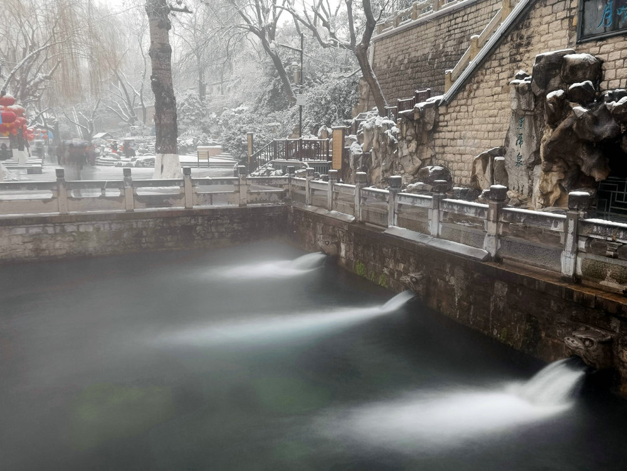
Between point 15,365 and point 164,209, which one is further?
point 164,209

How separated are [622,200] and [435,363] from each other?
5.95 meters

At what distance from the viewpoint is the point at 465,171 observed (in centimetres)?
1459

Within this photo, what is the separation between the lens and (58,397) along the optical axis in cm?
693

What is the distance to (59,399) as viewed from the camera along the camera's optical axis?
22.6 feet

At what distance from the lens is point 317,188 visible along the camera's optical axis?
14.1 meters

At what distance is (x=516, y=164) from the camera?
1212 centimetres

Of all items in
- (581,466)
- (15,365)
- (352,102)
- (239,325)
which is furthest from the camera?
(352,102)

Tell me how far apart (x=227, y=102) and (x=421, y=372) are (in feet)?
152

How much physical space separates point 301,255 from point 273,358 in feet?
21.5

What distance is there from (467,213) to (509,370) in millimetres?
2590

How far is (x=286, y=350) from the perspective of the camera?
27.8 ft

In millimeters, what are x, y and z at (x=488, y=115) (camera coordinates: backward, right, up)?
(-13609, 4941, 3397)

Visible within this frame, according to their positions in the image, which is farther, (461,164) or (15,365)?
(461,164)

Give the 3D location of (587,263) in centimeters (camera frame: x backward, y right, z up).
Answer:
(-612, 349, -36)

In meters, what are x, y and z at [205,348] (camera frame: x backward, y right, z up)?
(-8.59, -1.93, -2.02)

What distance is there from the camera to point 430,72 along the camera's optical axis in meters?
21.3

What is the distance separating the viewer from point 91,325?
31.8ft

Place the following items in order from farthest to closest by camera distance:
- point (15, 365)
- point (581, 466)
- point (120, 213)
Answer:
point (120, 213)
point (15, 365)
point (581, 466)

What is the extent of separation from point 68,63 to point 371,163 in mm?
15119

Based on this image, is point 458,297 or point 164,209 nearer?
point 458,297

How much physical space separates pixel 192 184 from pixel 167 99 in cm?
625

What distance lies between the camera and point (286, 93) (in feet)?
104
